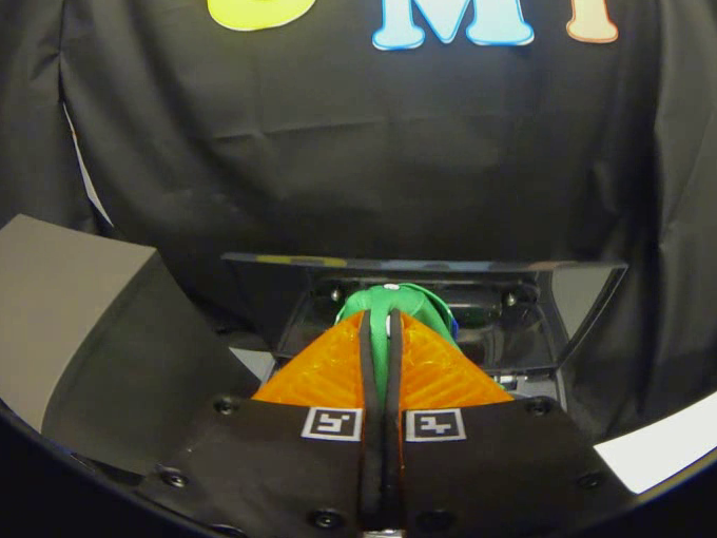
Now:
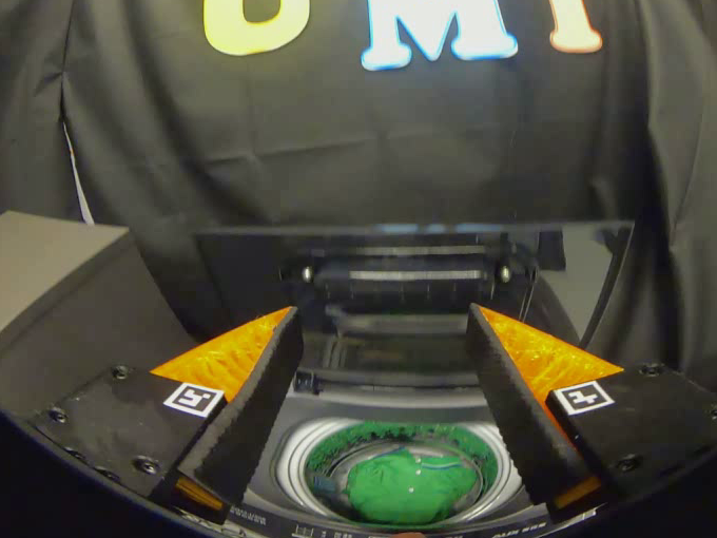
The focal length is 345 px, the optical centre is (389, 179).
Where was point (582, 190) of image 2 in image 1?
[582, 181]
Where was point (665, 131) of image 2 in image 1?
[670, 132]
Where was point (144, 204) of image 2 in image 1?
[150, 180]
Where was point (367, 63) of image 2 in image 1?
[378, 43]
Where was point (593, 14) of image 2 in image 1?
[611, 5]
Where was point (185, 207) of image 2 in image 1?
[191, 183]
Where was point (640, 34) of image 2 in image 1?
[657, 30]
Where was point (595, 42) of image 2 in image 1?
[611, 34]
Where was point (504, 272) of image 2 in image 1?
[510, 298]
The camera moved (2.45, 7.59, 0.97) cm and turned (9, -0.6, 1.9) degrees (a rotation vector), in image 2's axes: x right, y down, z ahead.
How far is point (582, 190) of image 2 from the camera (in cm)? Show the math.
Match in image 1: (582, 181)
Lens distortion: too large to triangulate
Depth by eye ≈ 80.9 cm
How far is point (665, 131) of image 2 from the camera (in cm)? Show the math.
Match in image 1: (670, 132)
Lens distortion: too large to triangulate
Depth by eye ≈ 60.5 cm
